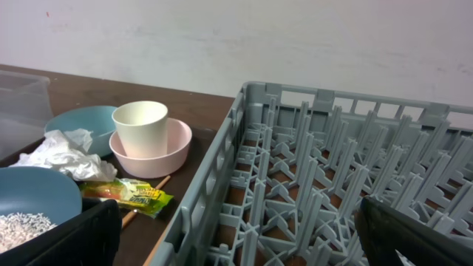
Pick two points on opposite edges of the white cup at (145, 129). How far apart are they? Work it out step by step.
Real size ≈ 6.3 cm
Edge pixels: (117, 129), (166, 129)
Size in the image = 166 - 117 = 49 px
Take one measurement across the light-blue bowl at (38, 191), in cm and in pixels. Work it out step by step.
Real size ≈ 5.4 cm
Edge pixels: (36, 213), (44, 168)
Size in the image = √((44 - 36)² + (213 - 168)²) = 46 px
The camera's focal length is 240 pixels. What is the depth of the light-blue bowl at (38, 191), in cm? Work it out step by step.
Distance = focal length · real size / size in the image = 240 · 5.4 / 46 = 28.2 cm
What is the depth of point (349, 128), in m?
0.432
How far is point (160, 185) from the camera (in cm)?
33.0
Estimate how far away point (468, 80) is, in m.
0.490
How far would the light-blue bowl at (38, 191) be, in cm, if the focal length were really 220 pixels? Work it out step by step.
Distance = focal length · real size / size in the image = 220 · 5.4 / 46 = 25.8 cm
